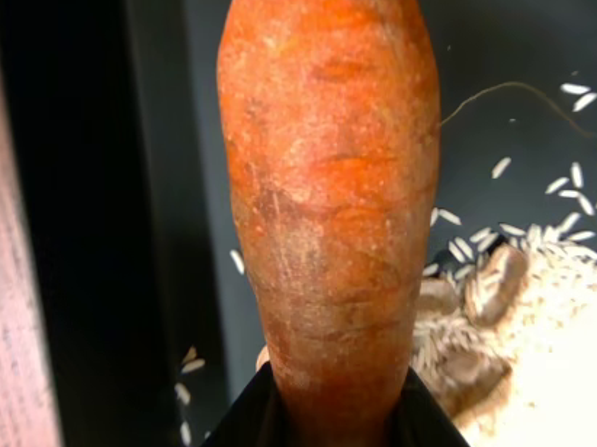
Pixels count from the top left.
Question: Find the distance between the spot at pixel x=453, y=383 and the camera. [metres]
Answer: Around 0.124 m

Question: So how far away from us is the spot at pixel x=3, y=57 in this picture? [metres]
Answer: Around 0.140 m

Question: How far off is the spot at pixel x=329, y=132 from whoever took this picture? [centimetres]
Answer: Around 6.3 cm

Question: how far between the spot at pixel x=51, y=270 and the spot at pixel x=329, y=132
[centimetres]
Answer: Around 11.4 cm

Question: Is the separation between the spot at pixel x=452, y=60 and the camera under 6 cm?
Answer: No

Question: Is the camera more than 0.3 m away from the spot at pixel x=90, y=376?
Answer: No

